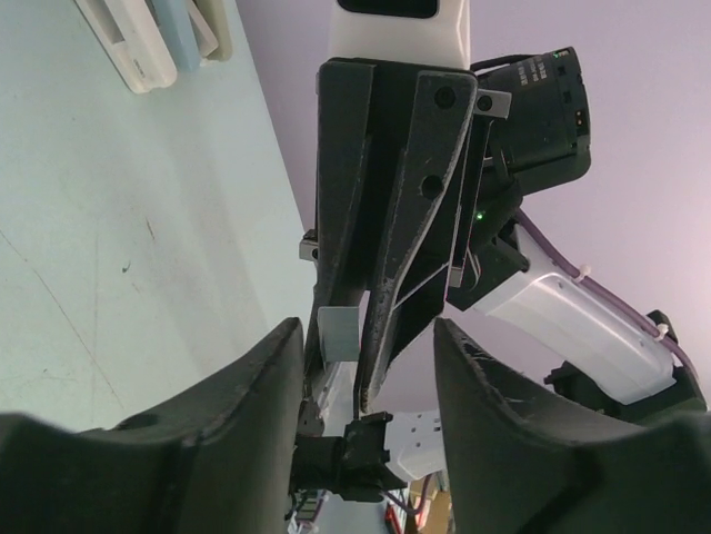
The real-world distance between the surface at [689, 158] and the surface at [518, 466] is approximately seven hundred forty-eight millimetres.
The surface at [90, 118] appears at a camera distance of three hundred seventy-five millimetres.
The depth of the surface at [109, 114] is three hundred ninety-five millimetres.
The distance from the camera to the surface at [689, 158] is six hundred thirty-nine millimetres.
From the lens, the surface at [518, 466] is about sixty-one millimetres away.
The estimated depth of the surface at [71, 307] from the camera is three hundred thirty-nine millimetres.
